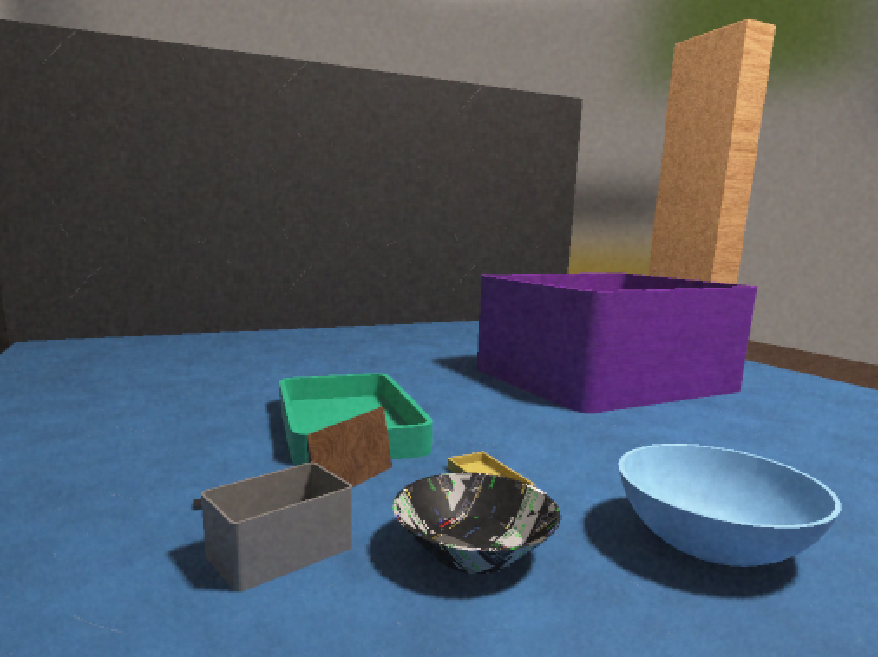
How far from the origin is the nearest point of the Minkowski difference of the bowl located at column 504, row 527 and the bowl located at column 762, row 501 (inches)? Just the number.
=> 2
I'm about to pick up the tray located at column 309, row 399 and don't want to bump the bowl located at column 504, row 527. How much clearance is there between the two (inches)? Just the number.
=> 4
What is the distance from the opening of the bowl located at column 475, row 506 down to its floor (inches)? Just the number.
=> 1
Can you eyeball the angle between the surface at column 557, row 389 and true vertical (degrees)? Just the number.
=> 0
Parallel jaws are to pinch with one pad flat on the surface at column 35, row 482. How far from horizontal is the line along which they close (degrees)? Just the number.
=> 90
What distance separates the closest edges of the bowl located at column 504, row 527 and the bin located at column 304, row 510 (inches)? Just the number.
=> 1
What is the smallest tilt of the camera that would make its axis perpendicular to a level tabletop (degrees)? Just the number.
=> 81
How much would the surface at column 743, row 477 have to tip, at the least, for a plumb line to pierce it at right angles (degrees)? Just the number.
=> 64
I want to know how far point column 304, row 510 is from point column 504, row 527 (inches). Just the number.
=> 5
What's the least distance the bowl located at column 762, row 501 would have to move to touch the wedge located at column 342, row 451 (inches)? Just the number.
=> 8
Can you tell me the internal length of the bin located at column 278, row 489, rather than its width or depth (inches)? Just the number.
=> 3
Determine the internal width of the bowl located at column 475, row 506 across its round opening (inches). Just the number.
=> 4
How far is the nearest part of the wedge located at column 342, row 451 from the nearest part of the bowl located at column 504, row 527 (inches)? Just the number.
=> 3
